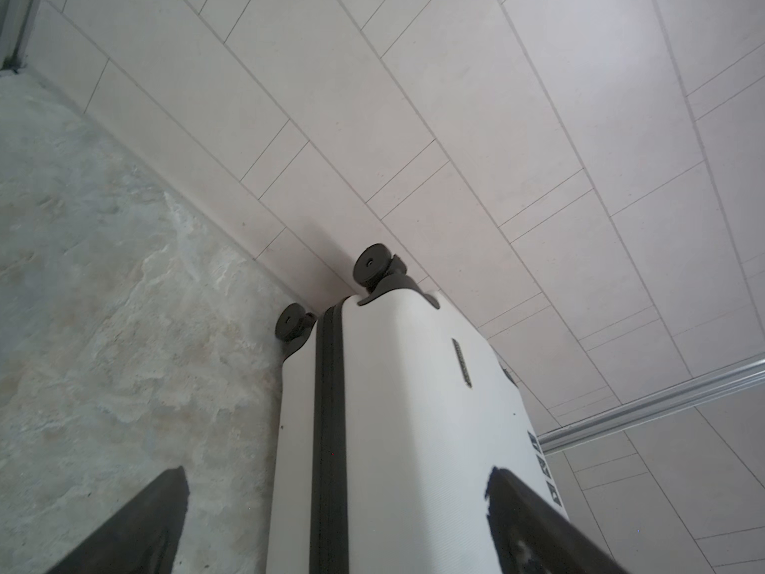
### Sideways distance, fingertips to the wheel at (x=290, y=324)? Answer in centimeters.
Left by 6.4 centimetres

### How far is the wheel at (x=290, y=324) beyond where the jaws currently end, along the gripper axis? Answer in centimeters.
36.2 centimetres

